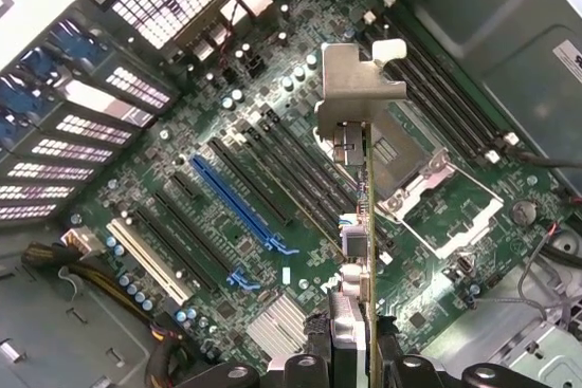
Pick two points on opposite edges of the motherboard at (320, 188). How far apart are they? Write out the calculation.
Actual size ≈ 30.5 cm
Opposite edges: (179, 323), (453, 62)
Size in pixels = √((453 - 179)² + (323 - 62)²) = 378 px
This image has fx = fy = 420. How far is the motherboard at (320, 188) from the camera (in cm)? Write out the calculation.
Depth = focal length · actual size / size in pixels = 420 · 30.5 / 378 = 33.9 cm
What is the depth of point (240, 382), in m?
0.10
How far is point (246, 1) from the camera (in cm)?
30.2
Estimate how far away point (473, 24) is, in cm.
28.5
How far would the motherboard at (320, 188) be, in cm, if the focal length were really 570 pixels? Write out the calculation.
Depth = focal length · actual size / size in pixels = 570 · 30.5 / 378 = 46.0 cm
